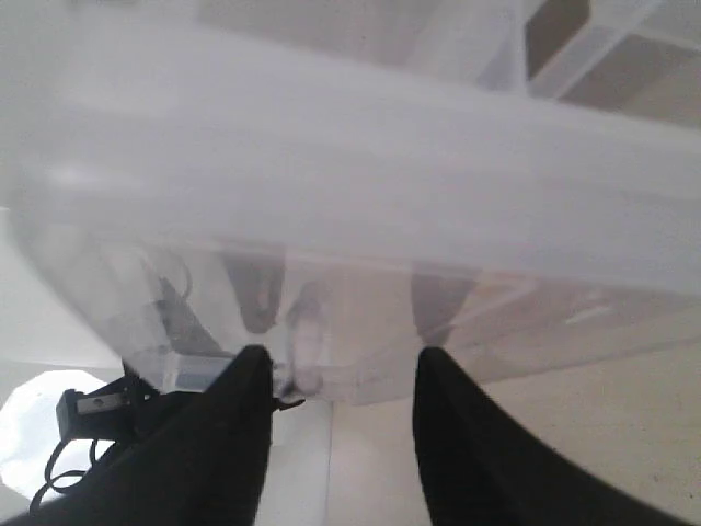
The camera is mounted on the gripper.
**Question:** What is the distance between the point at column 352, row 502 and the point at column 408, row 418, measured point to point (centimeters)? Leave out the unit.
**Answer:** 25.0

**Question:** Tell me how far into the scene the point at column 646, row 377 sits, measured from the camera. Measure in centimeters. Leave out the unit.
**Answer:** 26.4

**Question:** distance from camera to the point at column 524, row 376 (centimeters)? Leave out the unit.
**Answer:** 36.8

**Question:** Check whether the distance from the camera to the point at column 461, row 457 exceeds 3.8 centimeters. Reply YES or NO.
**Answer:** YES.

**Question:** How far apart, point to point, are the point at column 646, row 377 and the point at column 524, row 376 (centimeters)? Leave out the unit.
**Answer:** 11.0

**Question:** For the point at column 408, row 418 and the point at column 297, row 421, which is farther from the camera?
**Answer:** point at column 297, row 421

**Question:** is the point at column 648, row 334 nearer to camera compared to the point at column 352, row 502
Reply YES or NO.
**Answer:** YES.

